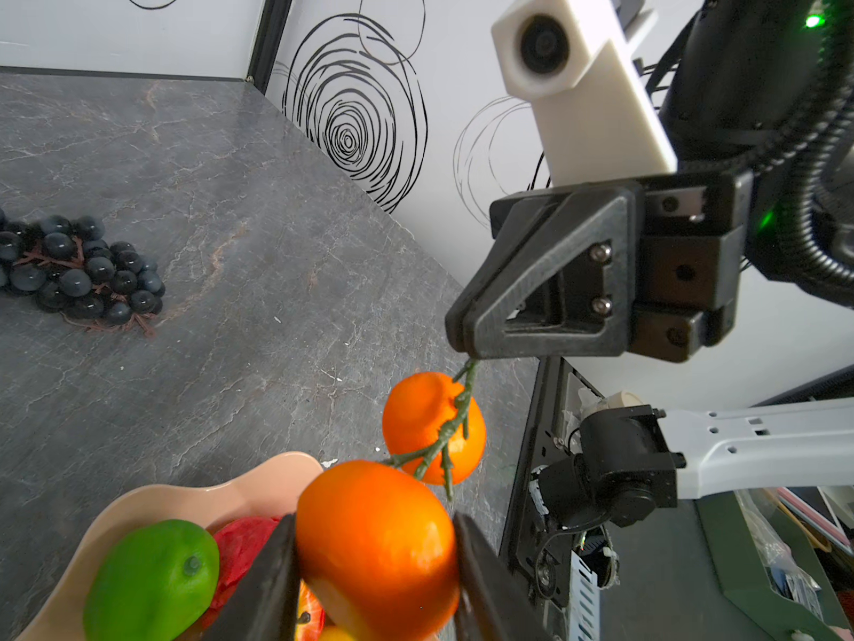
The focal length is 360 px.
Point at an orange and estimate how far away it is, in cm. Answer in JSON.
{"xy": [376, 539], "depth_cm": 7.4}
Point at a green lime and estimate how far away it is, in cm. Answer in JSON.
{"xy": [151, 593], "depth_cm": 14.6}
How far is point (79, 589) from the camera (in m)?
0.166
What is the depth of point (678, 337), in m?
0.142
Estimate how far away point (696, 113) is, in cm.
16.5
